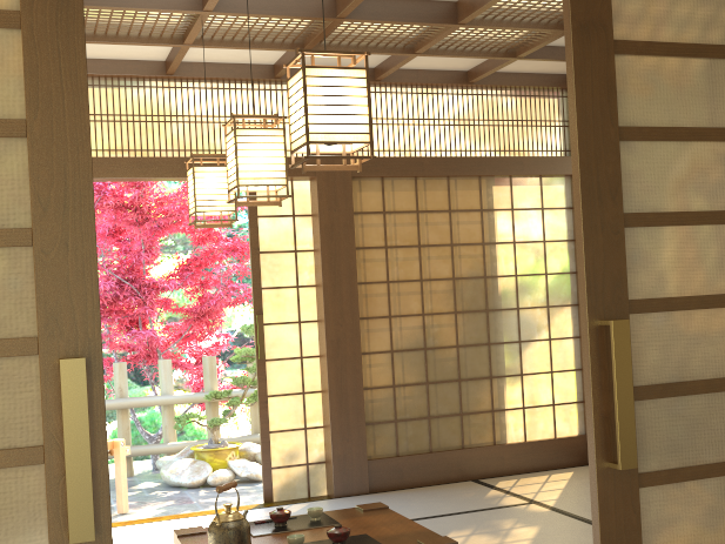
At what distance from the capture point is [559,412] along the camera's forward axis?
7.85 metres

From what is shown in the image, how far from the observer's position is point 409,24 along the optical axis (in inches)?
233

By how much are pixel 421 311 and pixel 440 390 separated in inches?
23.3

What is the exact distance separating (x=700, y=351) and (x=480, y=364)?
553cm

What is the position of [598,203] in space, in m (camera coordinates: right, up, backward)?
(0.48, 0.14, -2.10)

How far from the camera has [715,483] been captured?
2.17m

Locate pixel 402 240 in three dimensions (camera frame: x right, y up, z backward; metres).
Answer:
(0.29, 0.23, -7.53)

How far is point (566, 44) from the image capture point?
2.12 m

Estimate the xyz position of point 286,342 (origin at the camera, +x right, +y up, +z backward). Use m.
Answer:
(-0.53, -0.49, -7.36)

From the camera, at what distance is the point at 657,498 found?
2125 millimetres

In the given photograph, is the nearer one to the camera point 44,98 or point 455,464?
point 44,98

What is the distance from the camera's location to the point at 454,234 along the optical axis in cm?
766

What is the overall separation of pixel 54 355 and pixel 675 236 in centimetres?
125

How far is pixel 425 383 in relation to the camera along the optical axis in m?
7.53

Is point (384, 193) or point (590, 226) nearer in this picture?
point (590, 226)

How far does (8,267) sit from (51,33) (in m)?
0.40

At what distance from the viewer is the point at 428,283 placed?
7.58 m

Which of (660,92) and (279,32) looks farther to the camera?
(279,32)

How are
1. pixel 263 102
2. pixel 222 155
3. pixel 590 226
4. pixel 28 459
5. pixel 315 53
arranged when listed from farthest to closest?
pixel 263 102 → pixel 222 155 → pixel 315 53 → pixel 590 226 → pixel 28 459

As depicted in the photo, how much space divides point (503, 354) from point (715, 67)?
222 inches

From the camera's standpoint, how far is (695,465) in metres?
2.15

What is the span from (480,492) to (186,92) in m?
3.34

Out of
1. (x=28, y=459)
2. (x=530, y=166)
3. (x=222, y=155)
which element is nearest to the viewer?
(x=28, y=459)
